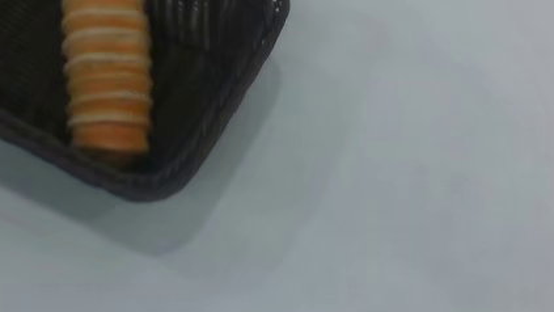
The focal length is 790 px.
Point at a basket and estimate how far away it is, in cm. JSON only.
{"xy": [271, 8], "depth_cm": 52.8}
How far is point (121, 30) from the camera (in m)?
0.563
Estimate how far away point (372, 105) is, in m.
0.613
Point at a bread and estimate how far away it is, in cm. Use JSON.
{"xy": [109, 60], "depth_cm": 55.4}
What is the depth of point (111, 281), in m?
0.550
